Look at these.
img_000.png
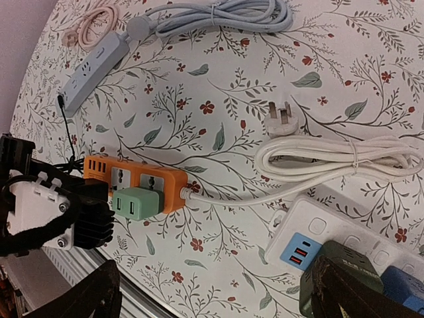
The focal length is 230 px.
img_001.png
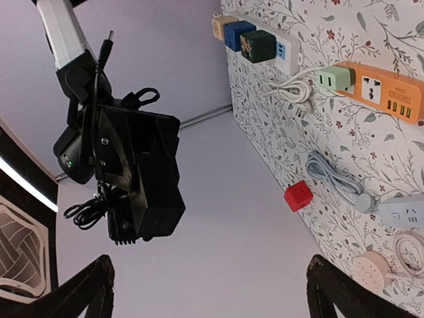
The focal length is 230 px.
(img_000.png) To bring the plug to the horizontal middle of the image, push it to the left.
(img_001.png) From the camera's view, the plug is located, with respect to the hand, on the right.
